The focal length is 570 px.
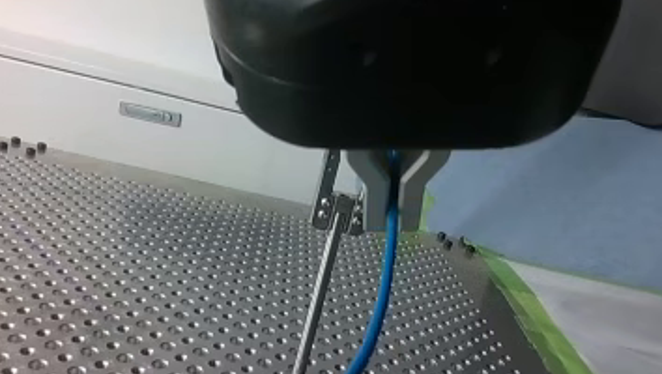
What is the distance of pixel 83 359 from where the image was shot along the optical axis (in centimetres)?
32.0

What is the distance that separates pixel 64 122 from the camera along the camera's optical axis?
3.719ft

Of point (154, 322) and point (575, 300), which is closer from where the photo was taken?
point (154, 322)

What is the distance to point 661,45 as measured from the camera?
3.683 feet

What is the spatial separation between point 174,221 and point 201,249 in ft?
0.225

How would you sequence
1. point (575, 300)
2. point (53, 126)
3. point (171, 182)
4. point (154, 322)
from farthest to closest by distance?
point (53, 126) → point (171, 182) → point (575, 300) → point (154, 322)

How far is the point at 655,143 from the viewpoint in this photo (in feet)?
3.686

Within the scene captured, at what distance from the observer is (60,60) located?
1129 mm

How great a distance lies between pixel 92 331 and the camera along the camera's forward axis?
347 millimetres

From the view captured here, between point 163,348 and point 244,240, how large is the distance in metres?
0.211

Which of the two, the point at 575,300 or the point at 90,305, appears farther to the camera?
the point at 575,300

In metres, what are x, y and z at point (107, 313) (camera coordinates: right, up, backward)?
(-0.144, -0.082, -0.371)

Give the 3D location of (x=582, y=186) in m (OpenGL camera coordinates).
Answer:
(0.452, 0.002, -1.012)

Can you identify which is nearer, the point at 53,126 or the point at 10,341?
the point at 10,341

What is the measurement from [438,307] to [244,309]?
0.607ft

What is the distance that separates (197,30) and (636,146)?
989 millimetres

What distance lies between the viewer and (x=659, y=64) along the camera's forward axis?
3.701 ft

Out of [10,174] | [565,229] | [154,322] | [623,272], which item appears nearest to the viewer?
[154,322]

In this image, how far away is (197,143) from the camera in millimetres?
1148

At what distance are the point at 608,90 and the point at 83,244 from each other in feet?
3.687

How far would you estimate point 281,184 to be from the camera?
117.0 cm

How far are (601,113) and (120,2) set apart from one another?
1.108 meters

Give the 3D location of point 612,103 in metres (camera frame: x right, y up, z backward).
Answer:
(0.600, 0.177, -1.205)
